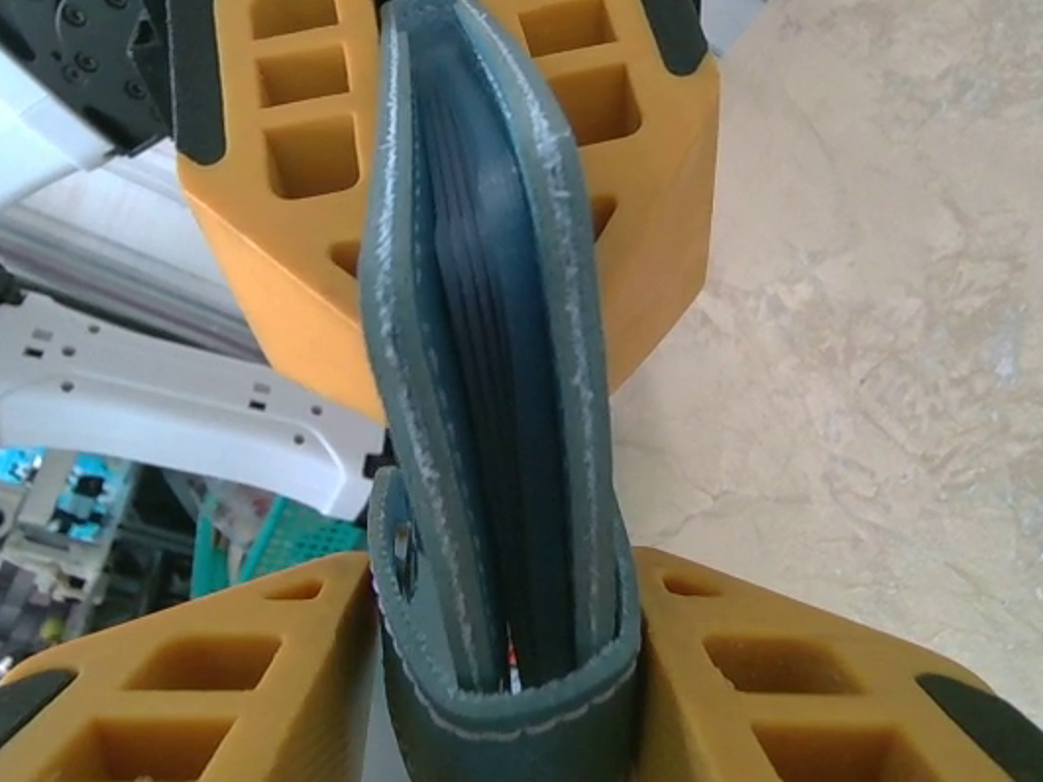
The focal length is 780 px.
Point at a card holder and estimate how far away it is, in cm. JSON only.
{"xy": [484, 331], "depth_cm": 5.4}
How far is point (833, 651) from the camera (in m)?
0.07
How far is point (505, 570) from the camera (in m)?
0.06
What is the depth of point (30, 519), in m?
0.73
